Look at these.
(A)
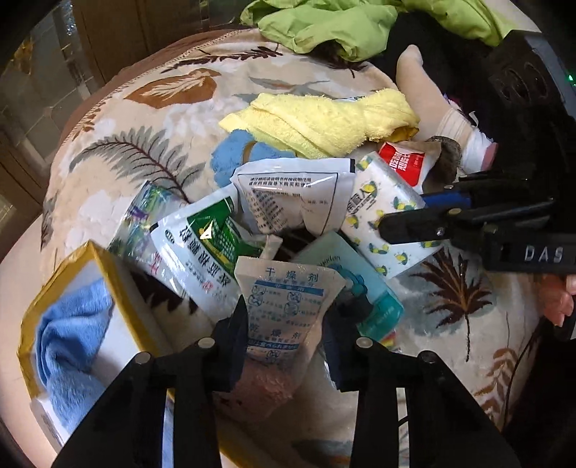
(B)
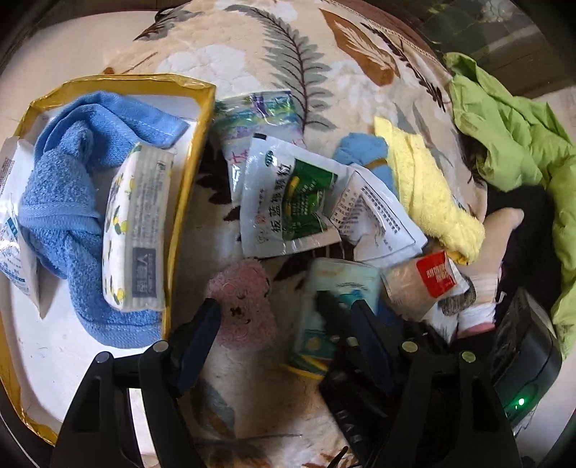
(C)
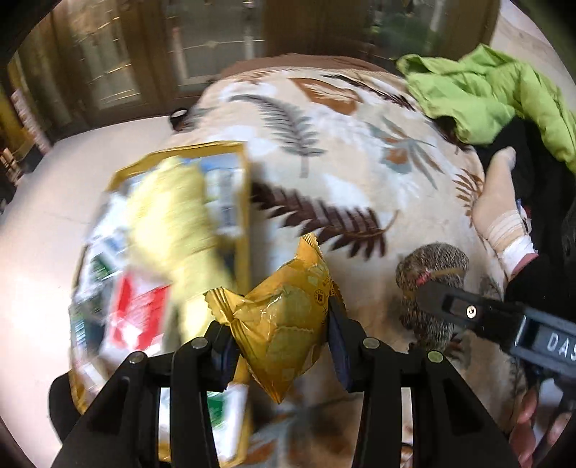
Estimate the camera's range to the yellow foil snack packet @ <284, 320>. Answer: approximately 8.8 cm
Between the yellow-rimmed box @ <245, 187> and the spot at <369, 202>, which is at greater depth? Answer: the spot at <369, 202>
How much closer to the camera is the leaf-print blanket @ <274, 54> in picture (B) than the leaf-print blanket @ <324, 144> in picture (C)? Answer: 12.3 cm
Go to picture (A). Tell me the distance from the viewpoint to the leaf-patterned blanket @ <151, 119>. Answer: approximately 19.9 cm
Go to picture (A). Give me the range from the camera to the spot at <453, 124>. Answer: approximately 20.9 cm
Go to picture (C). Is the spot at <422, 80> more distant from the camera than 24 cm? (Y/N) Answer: Y
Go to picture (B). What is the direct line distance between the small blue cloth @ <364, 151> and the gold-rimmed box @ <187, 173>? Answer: approximately 12.4 cm
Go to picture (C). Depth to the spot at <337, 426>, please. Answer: approximately 14.3 cm
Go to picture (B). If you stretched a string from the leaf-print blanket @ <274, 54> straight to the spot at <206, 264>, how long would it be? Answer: approximately 20.1 cm
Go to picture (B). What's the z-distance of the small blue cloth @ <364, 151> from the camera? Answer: approximately 14.9 cm
